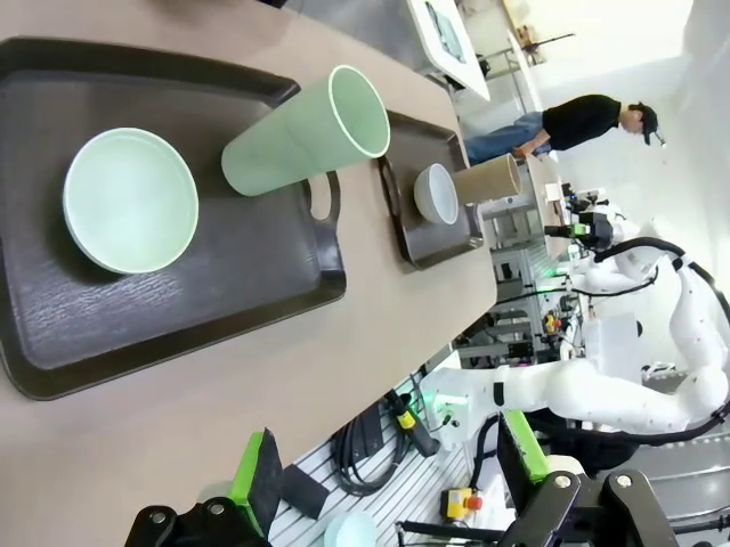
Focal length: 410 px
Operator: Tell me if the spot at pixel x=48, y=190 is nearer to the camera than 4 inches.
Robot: nope
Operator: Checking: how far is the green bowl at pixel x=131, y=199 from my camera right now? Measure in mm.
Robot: 321 millimeters
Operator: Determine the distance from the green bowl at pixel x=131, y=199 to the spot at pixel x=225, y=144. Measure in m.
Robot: 0.166 meters
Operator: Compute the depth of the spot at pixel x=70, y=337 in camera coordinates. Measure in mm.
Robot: 271 millimeters
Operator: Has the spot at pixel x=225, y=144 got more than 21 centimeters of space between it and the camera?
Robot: yep
